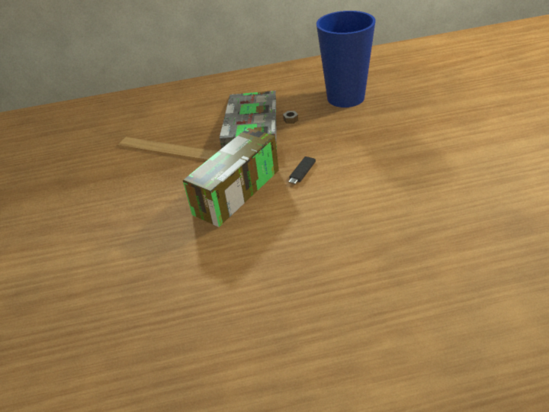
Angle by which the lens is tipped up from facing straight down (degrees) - 49°
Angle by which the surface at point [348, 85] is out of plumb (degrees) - 6°
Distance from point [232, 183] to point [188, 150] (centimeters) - 12.8 cm
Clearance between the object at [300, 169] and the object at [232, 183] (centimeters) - 1.7 cm
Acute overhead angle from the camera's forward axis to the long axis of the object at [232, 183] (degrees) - 40°
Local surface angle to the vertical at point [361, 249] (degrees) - 90°
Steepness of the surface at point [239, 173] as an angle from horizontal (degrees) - 89°
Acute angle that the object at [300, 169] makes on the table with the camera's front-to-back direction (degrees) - 33°
